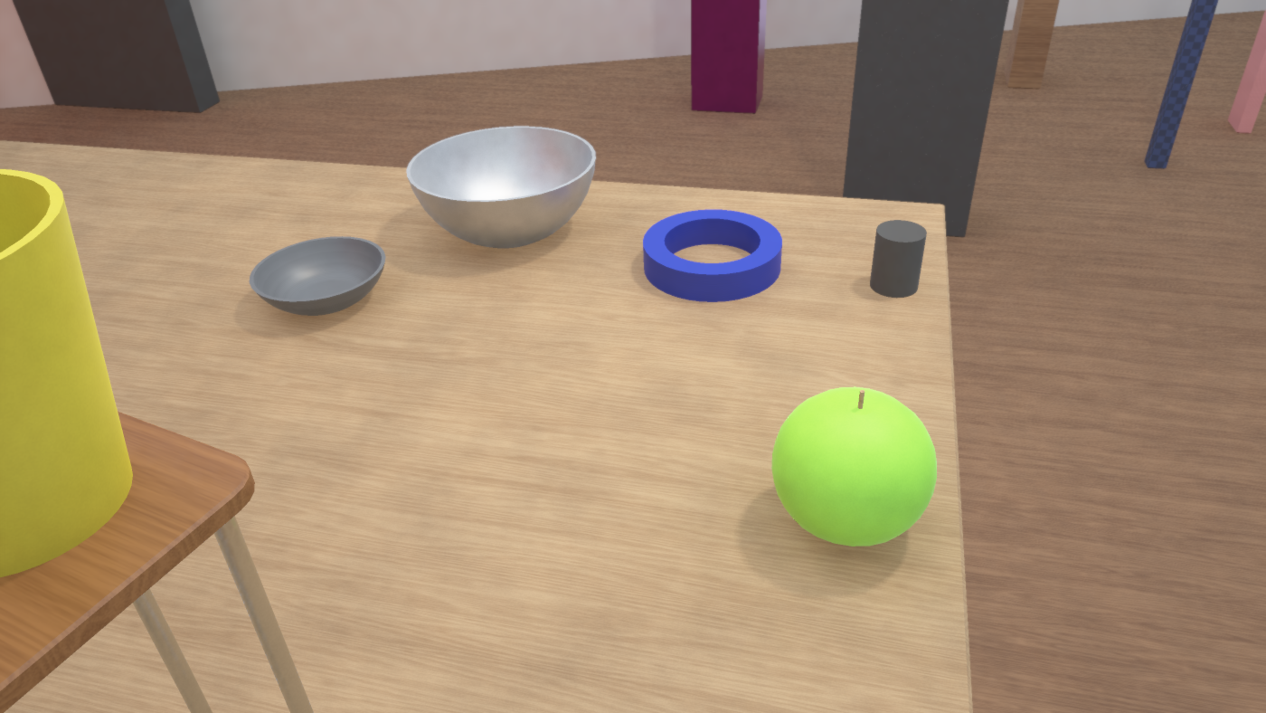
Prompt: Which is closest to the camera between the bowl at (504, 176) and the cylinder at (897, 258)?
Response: The cylinder

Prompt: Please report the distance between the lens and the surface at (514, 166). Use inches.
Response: 33.1 in

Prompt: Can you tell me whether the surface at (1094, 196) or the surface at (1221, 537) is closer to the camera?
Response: The surface at (1221, 537)

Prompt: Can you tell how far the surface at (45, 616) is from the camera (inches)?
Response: 9.2 in

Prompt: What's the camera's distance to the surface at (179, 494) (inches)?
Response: 10.7 in

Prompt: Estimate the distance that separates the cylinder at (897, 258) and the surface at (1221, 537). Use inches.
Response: 43.4 in

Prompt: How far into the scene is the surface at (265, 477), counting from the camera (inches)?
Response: 21.6 in

